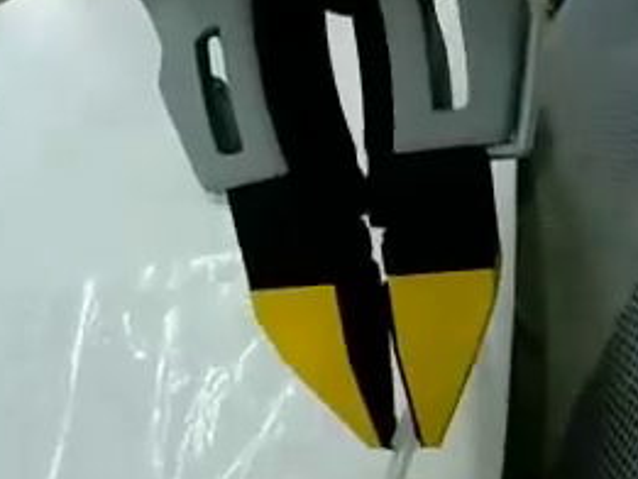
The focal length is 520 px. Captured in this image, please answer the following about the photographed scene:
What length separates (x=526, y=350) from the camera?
0.200 m

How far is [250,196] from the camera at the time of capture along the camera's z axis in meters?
0.112

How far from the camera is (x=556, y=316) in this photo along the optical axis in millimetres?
197

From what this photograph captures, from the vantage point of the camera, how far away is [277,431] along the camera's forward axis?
0.198m

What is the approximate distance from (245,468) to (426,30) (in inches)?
6.77

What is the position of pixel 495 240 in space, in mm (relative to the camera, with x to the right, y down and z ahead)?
(34, 0, 98)

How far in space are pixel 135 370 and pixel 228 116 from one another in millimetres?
166

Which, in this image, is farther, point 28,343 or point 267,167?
point 28,343

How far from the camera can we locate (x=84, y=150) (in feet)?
1.230

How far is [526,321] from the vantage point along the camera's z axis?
0.209 meters

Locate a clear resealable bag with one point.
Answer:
(162, 394)

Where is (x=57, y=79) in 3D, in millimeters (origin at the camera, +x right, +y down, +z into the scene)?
(-287, -172, 494)

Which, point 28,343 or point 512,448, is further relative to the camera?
point 28,343

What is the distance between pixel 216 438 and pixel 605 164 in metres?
0.200

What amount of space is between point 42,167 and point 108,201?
0.110 metres

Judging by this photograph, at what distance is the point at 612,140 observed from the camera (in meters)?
0.191

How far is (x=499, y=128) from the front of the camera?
9.1 centimetres

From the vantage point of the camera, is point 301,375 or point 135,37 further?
point 135,37
